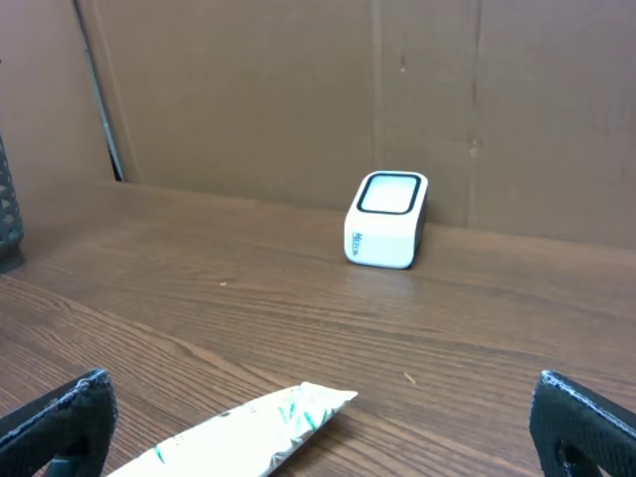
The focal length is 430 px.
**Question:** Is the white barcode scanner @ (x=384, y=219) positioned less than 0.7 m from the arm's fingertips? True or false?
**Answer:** True

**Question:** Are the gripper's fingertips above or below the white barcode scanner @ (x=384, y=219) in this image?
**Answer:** Below

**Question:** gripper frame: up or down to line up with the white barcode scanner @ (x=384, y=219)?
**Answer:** Down

